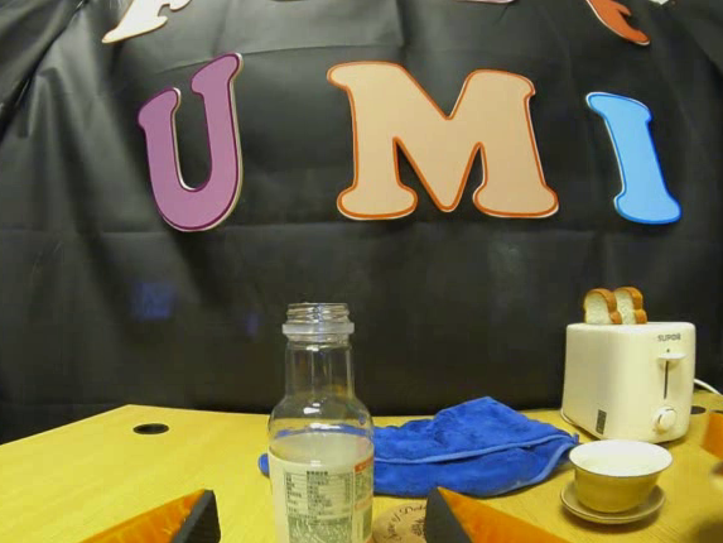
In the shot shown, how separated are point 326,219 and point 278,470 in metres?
0.48

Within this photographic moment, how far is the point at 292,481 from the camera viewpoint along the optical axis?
184 mm

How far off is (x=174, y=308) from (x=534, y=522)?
0.63 meters

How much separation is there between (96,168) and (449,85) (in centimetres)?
68.4

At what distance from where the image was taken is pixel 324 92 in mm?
626

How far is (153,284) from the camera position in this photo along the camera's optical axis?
2.102 ft

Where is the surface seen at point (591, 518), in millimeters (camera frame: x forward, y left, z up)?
(214, -183, -201)

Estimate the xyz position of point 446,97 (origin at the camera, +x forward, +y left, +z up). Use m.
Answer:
(0.618, -0.147, 0.336)

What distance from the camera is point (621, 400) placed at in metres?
0.36

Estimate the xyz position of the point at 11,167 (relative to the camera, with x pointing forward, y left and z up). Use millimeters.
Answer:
(600, 732, 294)

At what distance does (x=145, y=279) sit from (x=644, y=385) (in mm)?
767

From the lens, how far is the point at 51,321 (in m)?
0.61

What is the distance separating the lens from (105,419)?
1.742 feet

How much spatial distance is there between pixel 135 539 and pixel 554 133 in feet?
2.56

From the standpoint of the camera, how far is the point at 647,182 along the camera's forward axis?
58.1 centimetres

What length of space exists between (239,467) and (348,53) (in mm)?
755

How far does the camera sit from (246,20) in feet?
2.16

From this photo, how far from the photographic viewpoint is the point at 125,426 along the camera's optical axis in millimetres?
510
